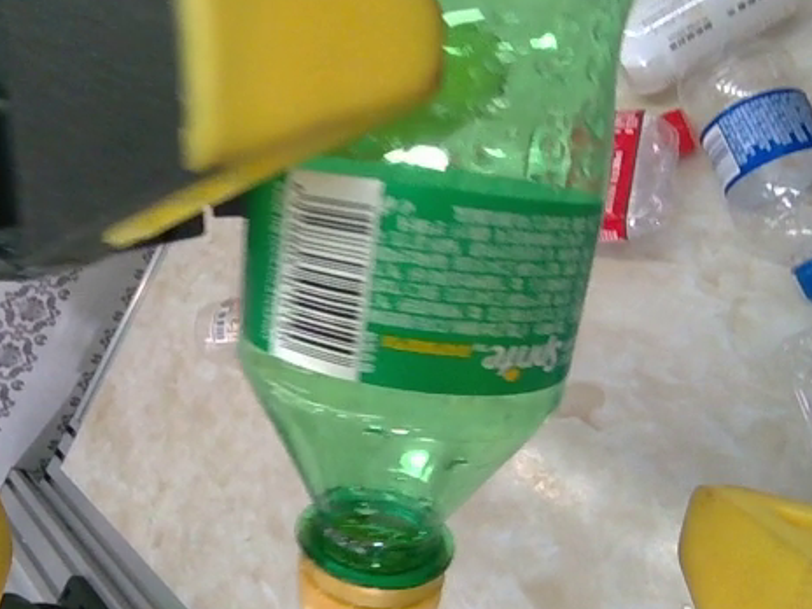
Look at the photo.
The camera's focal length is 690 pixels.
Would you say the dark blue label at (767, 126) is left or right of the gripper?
Right!

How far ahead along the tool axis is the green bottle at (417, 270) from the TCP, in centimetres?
Close to 2.1 centimetres.

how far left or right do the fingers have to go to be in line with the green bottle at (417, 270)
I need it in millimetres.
Looks like 10 millimetres right.

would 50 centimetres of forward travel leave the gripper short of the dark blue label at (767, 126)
no

